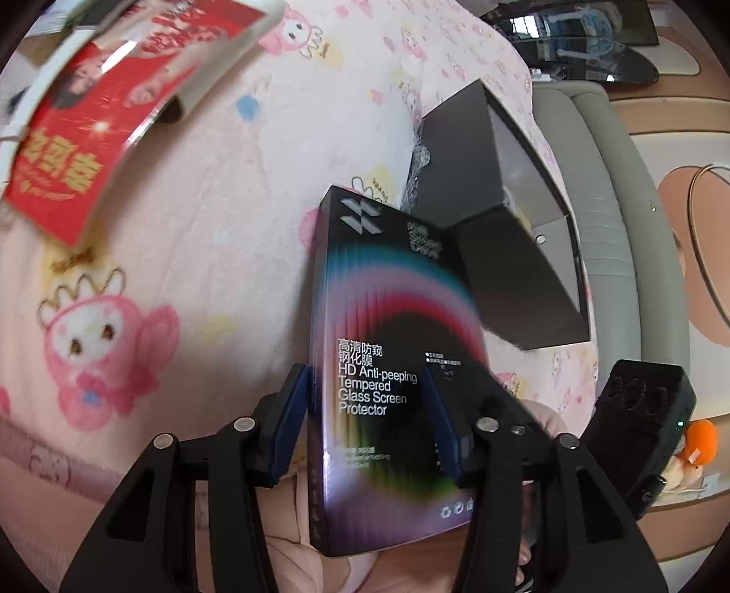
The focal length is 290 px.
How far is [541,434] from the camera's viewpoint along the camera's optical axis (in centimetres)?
7.0

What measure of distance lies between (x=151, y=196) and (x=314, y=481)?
0.137 meters

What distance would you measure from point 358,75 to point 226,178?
17.2 centimetres

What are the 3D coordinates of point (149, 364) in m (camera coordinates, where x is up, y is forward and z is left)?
(-0.030, 0.097, 0.095)

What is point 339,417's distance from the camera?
0.100m

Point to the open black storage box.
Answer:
[518, 218]

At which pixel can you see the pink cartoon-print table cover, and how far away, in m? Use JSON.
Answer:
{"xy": [179, 218], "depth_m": 0.106}

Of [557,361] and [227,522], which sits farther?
[557,361]

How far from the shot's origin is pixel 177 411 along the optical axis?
0.106m

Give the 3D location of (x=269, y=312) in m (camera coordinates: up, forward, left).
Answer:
(-0.009, 0.143, 0.050)

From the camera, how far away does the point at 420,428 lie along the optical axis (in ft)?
0.374

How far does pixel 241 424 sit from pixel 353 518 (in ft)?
0.181

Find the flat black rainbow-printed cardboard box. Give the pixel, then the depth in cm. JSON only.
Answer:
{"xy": [393, 348], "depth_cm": 12.5}

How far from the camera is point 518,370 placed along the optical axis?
14.38 inches

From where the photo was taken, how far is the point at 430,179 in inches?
9.35

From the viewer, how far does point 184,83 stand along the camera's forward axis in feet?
0.256

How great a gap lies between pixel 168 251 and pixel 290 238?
0.223 feet

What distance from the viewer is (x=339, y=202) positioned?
148mm

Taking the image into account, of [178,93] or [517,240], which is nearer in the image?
[178,93]

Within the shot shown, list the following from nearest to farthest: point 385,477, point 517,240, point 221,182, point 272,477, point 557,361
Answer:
point 272,477 → point 385,477 → point 221,182 → point 517,240 → point 557,361
